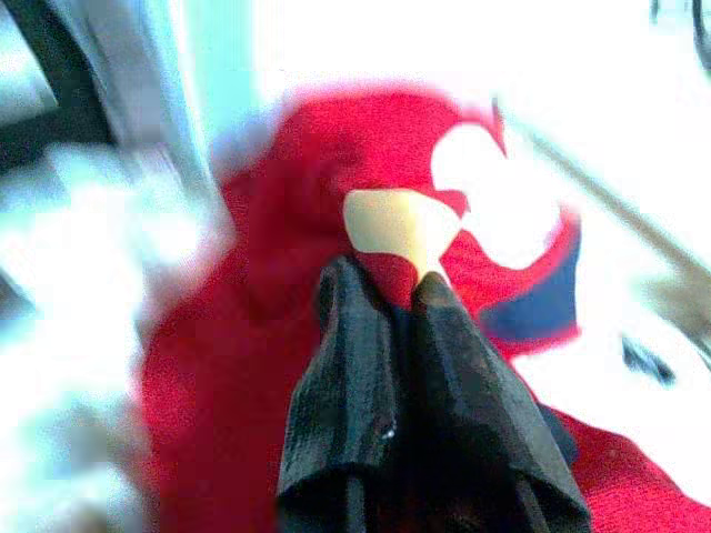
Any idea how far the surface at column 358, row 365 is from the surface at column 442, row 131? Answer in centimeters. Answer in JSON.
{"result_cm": 7.8}
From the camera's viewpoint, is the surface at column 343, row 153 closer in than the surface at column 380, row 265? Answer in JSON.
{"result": false}
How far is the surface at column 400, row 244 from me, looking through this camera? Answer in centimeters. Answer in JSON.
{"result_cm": 8.3}
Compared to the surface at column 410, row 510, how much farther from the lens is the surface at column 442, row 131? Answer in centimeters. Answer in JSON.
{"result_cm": 5.6}
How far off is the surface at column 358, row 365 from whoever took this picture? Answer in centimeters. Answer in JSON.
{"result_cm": 6.1}
